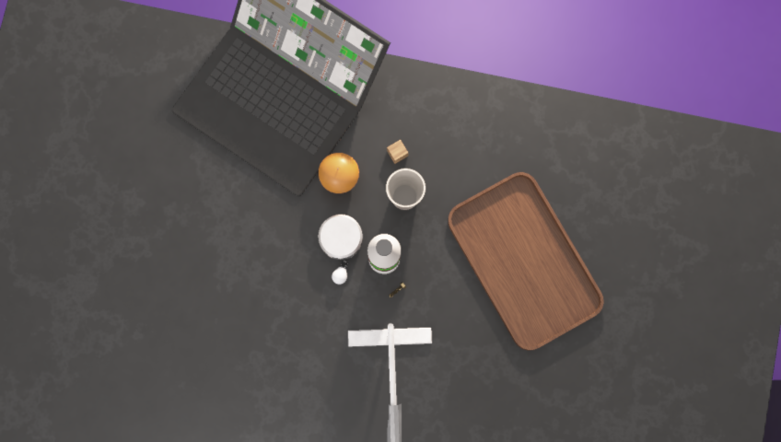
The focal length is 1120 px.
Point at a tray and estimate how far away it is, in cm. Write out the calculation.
Pixel: (525, 261)
Endpoints: (485, 190), (566, 331)
Apparent span = √((566 - 485)² + (331 - 190)²) = 163 px
True span ≈ 31.7 cm
Distance from the camera = focal length · true span / apparent span = 1120 · 31.7 / 163 = 217.8 cm
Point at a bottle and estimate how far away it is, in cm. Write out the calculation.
Pixel: (384, 253)
Endpoints: (367, 253), (400, 253)
Apparent span = 400 - 367 = 33 px
True span ≈ 5.9 cm
Distance from the camera = focal length · true span / apparent span = 1120 · 5.9 / 33 = 200.2 cm
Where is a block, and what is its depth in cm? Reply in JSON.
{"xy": [397, 151], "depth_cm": 219.5}
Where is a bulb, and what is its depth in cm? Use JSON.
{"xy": [340, 273], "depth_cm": 216.1}
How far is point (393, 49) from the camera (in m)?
3.189
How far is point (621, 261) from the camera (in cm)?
219.6
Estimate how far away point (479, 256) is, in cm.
219.3
